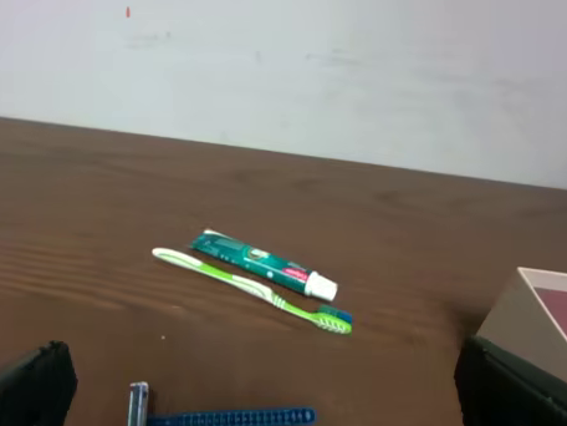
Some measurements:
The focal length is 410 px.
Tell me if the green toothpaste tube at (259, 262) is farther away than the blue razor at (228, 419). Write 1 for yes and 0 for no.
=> 1
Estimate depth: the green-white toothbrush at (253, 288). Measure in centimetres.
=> The depth is 34 centimetres.
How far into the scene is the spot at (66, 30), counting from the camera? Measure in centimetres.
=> About 53 centimetres from the camera.
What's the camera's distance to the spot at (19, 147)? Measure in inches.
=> Maybe 20 inches.
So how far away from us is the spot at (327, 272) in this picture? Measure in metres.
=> It's 0.39 metres away.
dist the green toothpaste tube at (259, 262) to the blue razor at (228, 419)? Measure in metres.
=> About 0.14 metres.
